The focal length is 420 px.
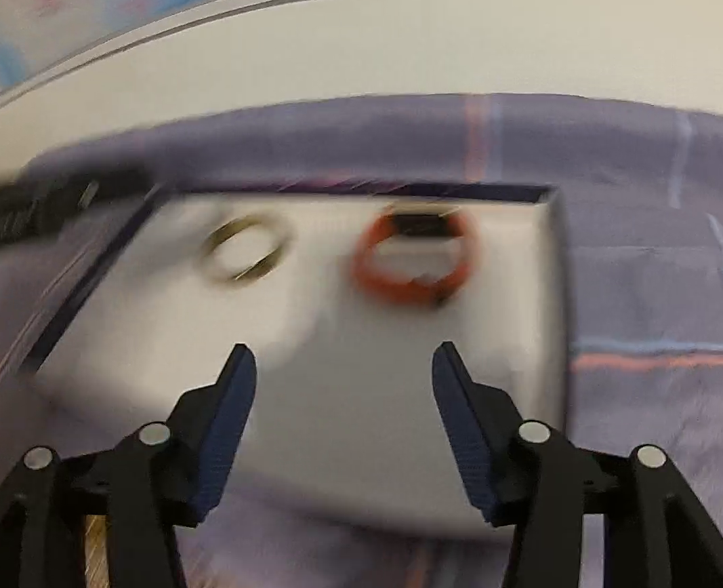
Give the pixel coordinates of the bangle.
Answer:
(213, 255)

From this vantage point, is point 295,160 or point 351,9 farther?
point 295,160

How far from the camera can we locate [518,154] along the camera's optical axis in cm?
29.0

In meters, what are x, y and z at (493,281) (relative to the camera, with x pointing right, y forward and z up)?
(0.073, 0.223, 0.006)

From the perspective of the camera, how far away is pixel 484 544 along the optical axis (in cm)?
13.9

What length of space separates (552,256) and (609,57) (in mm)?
175

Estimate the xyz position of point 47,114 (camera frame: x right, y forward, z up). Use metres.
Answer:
(-0.431, 0.410, 0.232)

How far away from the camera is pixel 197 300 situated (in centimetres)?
25.5

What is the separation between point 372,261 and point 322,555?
164mm

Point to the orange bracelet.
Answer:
(374, 279)

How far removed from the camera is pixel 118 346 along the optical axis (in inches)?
9.45

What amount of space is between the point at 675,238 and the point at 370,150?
0.241 m

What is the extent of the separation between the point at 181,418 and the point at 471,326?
0.159 m

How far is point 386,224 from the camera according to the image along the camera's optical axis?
0.803 feet

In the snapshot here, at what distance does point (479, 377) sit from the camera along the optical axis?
18.9cm

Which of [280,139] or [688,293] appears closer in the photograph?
[688,293]

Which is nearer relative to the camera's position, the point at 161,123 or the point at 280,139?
the point at 280,139

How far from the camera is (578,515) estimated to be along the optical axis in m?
0.055

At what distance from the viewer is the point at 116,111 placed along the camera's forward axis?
1.255ft
